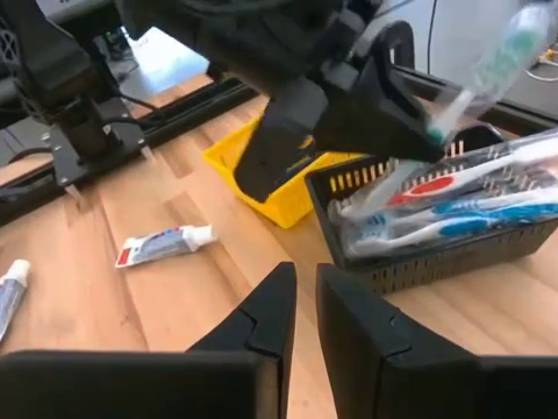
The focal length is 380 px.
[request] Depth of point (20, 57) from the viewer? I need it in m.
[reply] 0.384
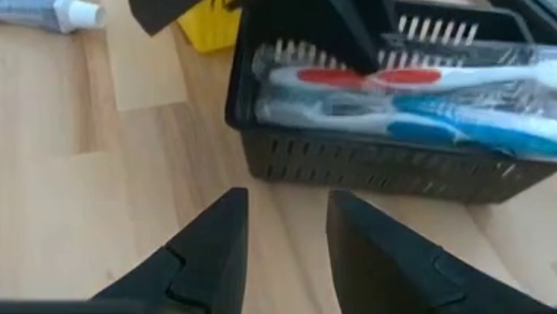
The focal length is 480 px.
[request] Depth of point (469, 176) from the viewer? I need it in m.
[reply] 0.223
